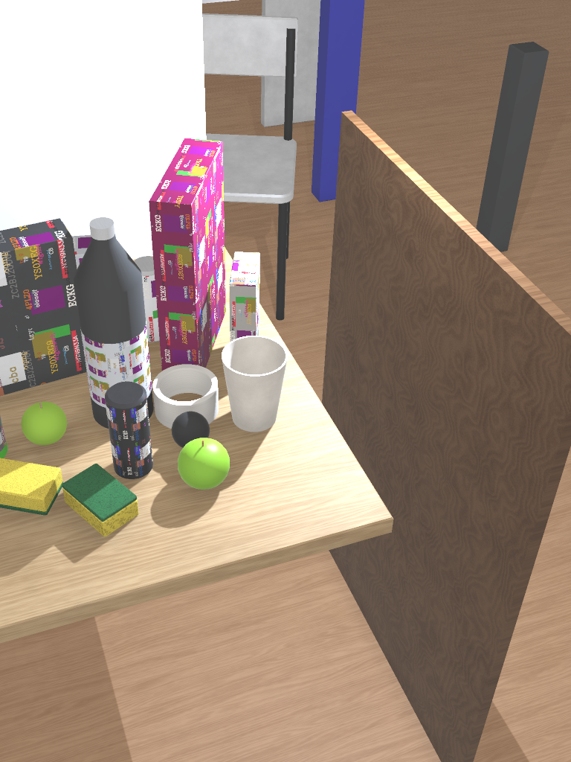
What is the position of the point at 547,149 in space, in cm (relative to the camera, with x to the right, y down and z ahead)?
(117.5, -103.5, 408.0)

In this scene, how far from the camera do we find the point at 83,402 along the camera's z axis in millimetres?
1349

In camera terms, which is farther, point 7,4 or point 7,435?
point 7,4

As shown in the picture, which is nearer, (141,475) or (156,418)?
(141,475)

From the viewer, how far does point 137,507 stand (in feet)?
3.834

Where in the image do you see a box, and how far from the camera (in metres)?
(244, 295), 1.305 metres

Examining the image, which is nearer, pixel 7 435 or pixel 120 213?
pixel 7 435

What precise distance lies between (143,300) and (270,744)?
1087mm

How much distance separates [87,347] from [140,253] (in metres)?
0.613

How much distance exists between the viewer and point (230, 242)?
11.138ft

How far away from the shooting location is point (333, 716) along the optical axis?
75.56 inches

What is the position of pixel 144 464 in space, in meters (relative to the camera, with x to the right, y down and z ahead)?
(-0.188, 0.112, 1.218)

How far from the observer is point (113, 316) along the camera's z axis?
1179 mm

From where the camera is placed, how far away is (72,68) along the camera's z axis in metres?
1.537

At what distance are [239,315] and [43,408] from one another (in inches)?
12.05

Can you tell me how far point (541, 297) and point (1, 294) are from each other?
730 mm

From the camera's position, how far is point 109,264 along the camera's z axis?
45.29 inches

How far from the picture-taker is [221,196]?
138.1 cm
